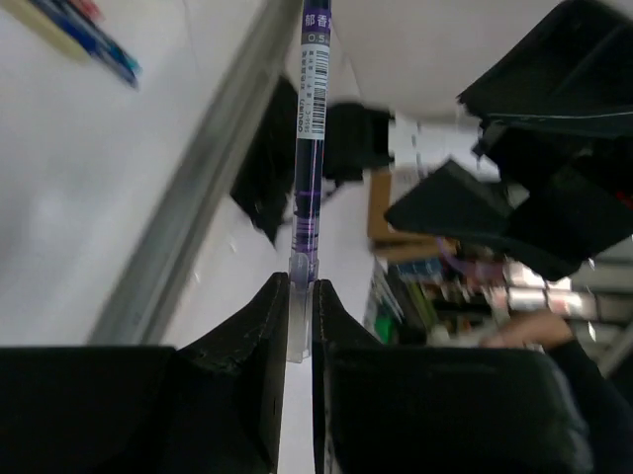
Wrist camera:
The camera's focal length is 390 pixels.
- i need the depth for the surface at column 31, row 273
Tell me briefly.
- It's roughly 25.0 cm from the lens.
- I'd like the distance from the camera to the surface at column 452, row 355. Tell me briefly.
- 3.3 cm or so.
- hey which is further back, the surface at column 440, row 80 or the surface at column 249, row 131
Tell me briefly.
- The surface at column 440, row 80 is the more distant one.
- Is the camera more than 1.4 cm away from the surface at column 337, row 386?
- Yes
- Say how far the surface at column 45, row 230 is from the surface at column 452, row 355. Tell me briefly.
- About 29.7 cm, straight-line.
- Estimate how far from the lens the surface at column 45, row 230 is. Tell me briefly.
- Somewhere near 25.8 cm.
